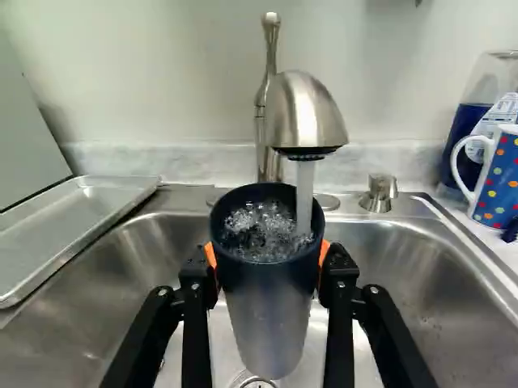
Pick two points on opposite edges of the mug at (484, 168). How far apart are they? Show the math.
Actual size ≈ 13.8 cm
Endpoints: (484, 136), (484, 225)
Size in the image = 225 - 136 = 89 px
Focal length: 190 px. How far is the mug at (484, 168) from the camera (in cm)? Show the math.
Distance from the camera = focal length * actual size / size in the image = 190 * 13.8 / 89 = 29.5 cm
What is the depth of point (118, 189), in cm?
46.1
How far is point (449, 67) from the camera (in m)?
0.325
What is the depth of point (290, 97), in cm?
12.5
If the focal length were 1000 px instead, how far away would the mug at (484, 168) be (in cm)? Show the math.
Distance from the camera = focal length * actual size / size in the image = 1000 * 13.8 / 89 = 155.1 cm
